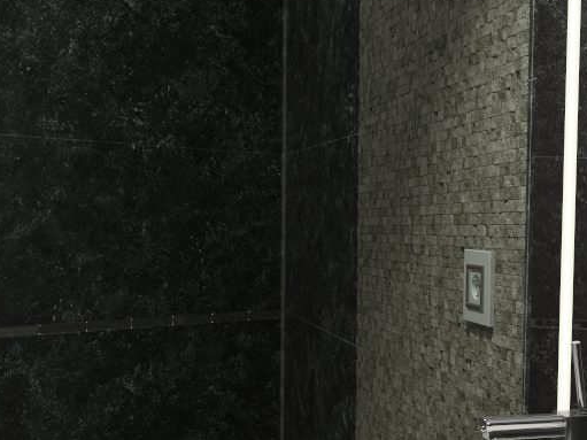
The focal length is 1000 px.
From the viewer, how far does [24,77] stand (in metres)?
3.04

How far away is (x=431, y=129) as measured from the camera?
2.02 m

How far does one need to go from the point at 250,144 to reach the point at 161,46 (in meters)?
0.45

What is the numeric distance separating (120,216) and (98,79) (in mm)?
417

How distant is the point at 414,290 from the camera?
212 cm

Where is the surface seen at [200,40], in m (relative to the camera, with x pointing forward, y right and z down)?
(3.40, -0.29, -0.58)

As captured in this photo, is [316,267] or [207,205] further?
[207,205]

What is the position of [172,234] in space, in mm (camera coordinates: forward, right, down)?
(3337, -383, 51)

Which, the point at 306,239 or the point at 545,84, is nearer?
the point at 545,84

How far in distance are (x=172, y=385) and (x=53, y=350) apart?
1.40 ft

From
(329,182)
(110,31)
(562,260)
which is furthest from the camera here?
(110,31)

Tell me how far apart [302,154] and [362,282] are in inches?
33.6

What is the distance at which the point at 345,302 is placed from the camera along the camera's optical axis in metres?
2.72

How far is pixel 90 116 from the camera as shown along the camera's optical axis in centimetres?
316

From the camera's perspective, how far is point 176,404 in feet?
11.0

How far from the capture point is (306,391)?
322cm

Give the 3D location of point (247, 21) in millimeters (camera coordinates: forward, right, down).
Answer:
(3508, -146, -670)

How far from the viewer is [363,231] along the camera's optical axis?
2535 mm

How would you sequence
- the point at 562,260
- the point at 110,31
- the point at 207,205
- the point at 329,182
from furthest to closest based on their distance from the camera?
the point at 207,205
the point at 110,31
the point at 329,182
the point at 562,260

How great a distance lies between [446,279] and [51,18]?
1681 millimetres

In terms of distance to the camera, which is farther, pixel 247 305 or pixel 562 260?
pixel 247 305

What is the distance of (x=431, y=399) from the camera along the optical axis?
2.00 meters

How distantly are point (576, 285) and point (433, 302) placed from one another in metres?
0.71
